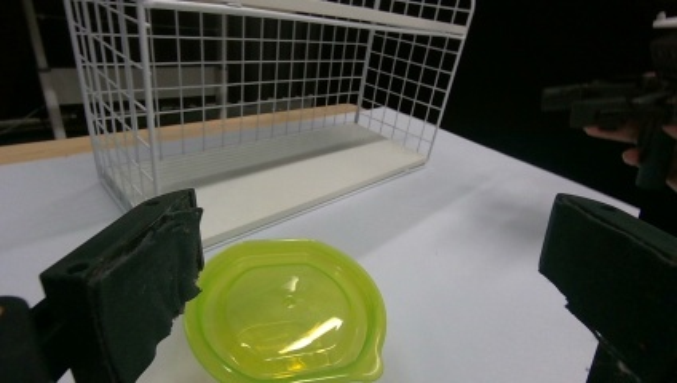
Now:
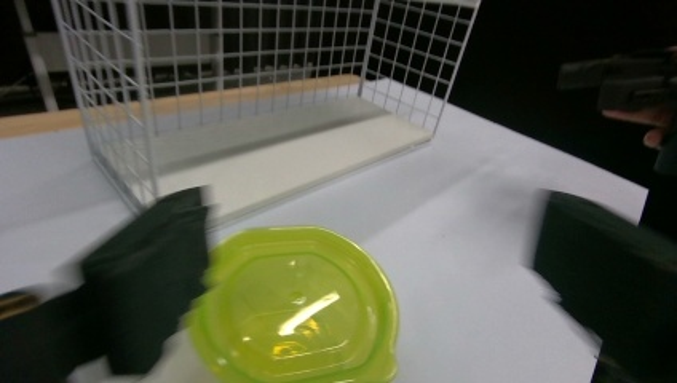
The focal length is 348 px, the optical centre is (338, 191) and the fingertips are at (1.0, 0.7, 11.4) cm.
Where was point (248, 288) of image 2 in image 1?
[243, 295]
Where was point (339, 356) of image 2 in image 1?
[329, 357]
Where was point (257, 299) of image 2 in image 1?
[252, 306]
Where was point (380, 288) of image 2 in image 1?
[370, 294]
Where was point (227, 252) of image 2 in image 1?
[223, 263]
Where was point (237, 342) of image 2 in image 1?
[232, 344]
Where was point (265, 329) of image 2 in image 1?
[259, 333]
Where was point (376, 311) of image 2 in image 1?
[364, 316]
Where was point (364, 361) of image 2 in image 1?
[352, 361]
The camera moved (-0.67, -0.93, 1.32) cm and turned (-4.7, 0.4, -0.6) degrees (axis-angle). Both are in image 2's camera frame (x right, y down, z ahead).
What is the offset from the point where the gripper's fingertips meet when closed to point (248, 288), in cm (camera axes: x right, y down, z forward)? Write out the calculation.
Match in image 1: (243, 295)
Lens distortion: small
Corrected for the turn = (243, 295) rotated by (4.7, -0.4, 0.6) degrees = (241, 264)
Disparity in y = 264 - 288 = -24 px
Pixels from centre = 264 - 191 = 73 px
Depth = (focal length * move down - pixels from centre * move ahead) / disparity = (348 * (-0.93) - 73 * 1.32) / (-24) = (-323.64 - 96.36) / (-24) = -420 / (-24) = 17.5 cm
Right of the camera = (x - centre x) * depth / focal length = (248 - 338) * 17.5 / 348 = -4.5 cm
Down from the camera = (y - centre y) * depth / focal length = (288 - 191) * 17.5 / 348 = 4.9 cm
Offset = (right, down, depth) - fingertips = (-4.5, 4.9, 17.5) - (1.0, 0.7, 11.4) = (-5.5, 4.2, 6.1) cm
Between the fingers? no
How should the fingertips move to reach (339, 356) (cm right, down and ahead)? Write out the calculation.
Match in image 1: (329, 357)
Lens distortion: small
Corrected for the turn = (329, 357) rotated by (4.7, -0.4, 0.6) degrees = (325, 323)
Disparity in y = 323 - 356 = -33 px
Pixels from centre = 323 - 191 = 132 px
Depth = (focal length * move down - pixels from centre * move ahead) / disparity = (348 * (-0.93) - 132 * 1.32) / (-33) = (-323.64 - 174.24) / (-33) = -497.88 / (-33) = 15.1 cm
Right of the camera = (x - centre x) * depth / focal length = (339 - 338) * 15.1 / 348 = 0.0 cm
Down from the camera = (y - centre y) * depth / focal length = (356 - 191) * 15.1 / 348 = 7.2 cm
Offset = (right, down, depth) - fingertips = (0.0, 7.2, 15.1) - (1.0, 0.7, 11.4) = (-1.0, 6.5, 3.7) cm
Between the fingers? no
